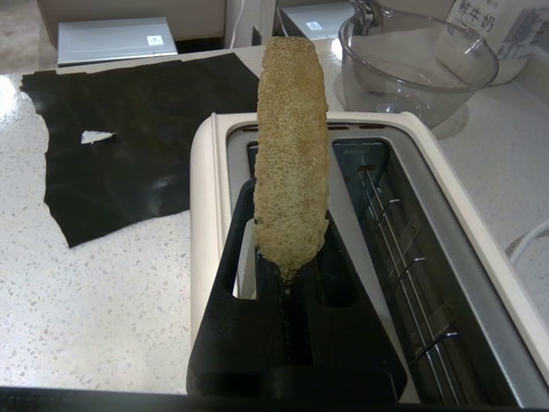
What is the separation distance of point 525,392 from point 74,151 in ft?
1.339

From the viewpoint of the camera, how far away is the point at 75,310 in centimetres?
27.6

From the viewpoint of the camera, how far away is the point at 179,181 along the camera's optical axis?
375 mm

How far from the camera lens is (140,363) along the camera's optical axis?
0.260 meters

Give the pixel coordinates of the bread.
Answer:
(291, 155)

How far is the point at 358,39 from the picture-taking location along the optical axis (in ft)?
1.541

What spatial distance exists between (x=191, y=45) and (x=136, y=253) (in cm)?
185.8

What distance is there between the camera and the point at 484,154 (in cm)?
46.6

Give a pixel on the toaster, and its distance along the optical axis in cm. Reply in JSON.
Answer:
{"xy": [208, 189], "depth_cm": 15.9}

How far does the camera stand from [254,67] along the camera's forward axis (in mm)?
533

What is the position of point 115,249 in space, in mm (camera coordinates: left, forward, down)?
(139, 316, 38)

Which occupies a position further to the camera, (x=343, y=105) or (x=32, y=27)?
(x=32, y=27)

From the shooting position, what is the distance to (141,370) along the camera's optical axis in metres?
0.257

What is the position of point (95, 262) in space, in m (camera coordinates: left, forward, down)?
(0.152, 0.305, 0.048)

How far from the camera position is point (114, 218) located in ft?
1.100

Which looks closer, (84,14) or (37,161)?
(37,161)

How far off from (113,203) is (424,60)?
1.351 ft

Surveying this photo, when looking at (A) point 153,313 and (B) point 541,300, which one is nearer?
(A) point 153,313

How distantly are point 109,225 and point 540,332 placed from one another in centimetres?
31.2
